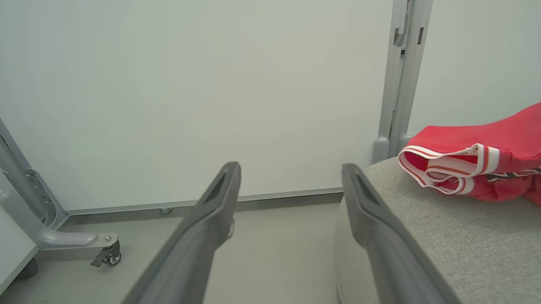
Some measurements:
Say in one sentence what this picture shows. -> Two dark gripper fingers reach into a view of a pale floor, white panels on metal frames, and a grey upholstered surface with a folded red cloth item on it.
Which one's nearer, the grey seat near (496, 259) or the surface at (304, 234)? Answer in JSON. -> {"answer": "grey seat near (496, 259)"}
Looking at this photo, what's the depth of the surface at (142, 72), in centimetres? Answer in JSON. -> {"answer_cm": 57.8}
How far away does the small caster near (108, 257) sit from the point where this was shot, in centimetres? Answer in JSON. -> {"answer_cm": 66.5}
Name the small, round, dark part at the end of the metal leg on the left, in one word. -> Caster
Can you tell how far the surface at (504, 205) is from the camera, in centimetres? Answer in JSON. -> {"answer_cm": 26.1}
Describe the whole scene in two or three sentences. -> A gripper's two dark fingers point toward a large white panel in a grey metal frame, with more framed panels at either side. On the right, a red fabric item with white striped trim lies bunched up on a grey, fabric-covered piece of furniture. The floor is plain and pale, and a metal leg with a caster stands on it at the left.
